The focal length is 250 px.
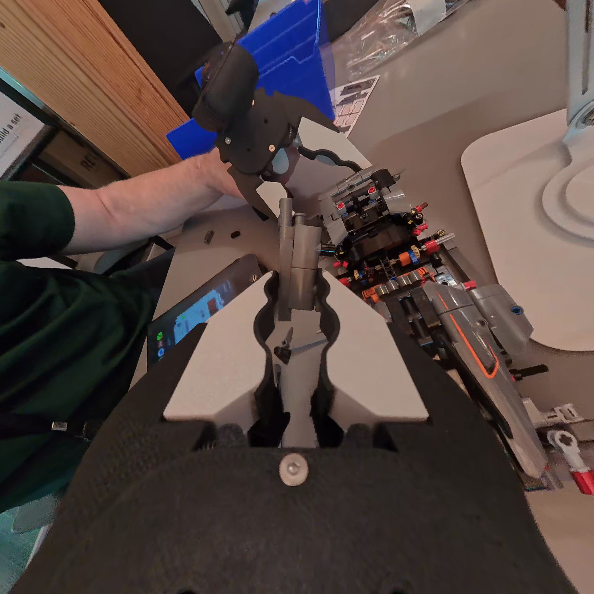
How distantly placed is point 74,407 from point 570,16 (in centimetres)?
56.6

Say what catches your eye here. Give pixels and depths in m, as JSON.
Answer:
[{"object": "lit screen", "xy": [199, 312], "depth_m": 0.326}, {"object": "blue plastic bin", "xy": [289, 71], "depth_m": 0.334}]

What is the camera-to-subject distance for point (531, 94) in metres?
0.26

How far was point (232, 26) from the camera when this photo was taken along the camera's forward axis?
342.1cm

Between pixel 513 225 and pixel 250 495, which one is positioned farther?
pixel 513 225

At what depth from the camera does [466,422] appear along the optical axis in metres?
0.06

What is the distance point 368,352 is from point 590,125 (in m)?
0.29

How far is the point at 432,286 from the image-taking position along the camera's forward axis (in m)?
0.16

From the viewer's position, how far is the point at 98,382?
1.104 ft

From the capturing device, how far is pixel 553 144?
0.23 m

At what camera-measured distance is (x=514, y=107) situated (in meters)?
0.26

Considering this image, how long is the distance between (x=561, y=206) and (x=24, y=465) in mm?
594

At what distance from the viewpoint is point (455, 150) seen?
0.27m

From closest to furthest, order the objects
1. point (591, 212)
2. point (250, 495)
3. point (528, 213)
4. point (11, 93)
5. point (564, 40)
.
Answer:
point (250, 495) → point (591, 212) → point (528, 213) → point (564, 40) → point (11, 93)

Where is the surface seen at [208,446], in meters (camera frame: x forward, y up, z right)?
(0.063, -0.038, -0.022)

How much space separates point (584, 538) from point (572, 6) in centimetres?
29.7

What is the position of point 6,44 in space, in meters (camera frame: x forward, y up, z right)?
(0.464, 0.470, -0.540)

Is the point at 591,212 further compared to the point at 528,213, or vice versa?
the point at 528,213
